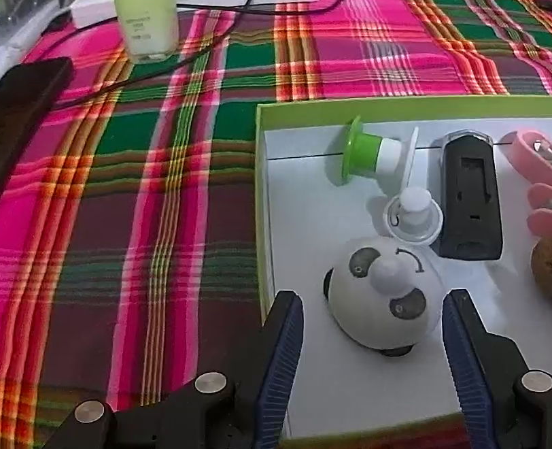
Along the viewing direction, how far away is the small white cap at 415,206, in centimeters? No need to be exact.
Somewhere near 15 centimeters.
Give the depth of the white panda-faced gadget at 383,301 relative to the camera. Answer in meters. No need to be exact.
I'd estimate 0.14 meters.
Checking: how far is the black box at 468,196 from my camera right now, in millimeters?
About 164 millimeters from the camera.
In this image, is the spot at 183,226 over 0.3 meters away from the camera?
no
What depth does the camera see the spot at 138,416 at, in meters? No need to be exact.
0.08 meters, roughly.
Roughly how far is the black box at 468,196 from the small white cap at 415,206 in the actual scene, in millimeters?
Roughly 30 millimeters.
